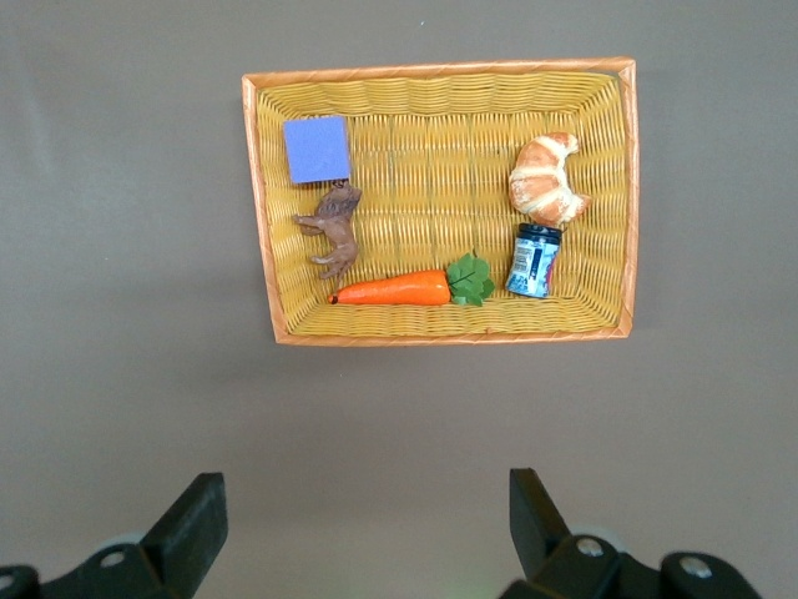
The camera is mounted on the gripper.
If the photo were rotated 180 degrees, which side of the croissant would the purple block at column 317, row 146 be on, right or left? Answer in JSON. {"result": "right"}
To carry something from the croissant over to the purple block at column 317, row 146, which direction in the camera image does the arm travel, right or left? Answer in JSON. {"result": "left"}
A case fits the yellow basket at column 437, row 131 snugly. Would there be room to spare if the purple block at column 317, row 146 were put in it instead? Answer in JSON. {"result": "yes"}
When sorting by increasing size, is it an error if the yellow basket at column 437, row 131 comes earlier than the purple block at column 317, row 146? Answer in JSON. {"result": "yes"}
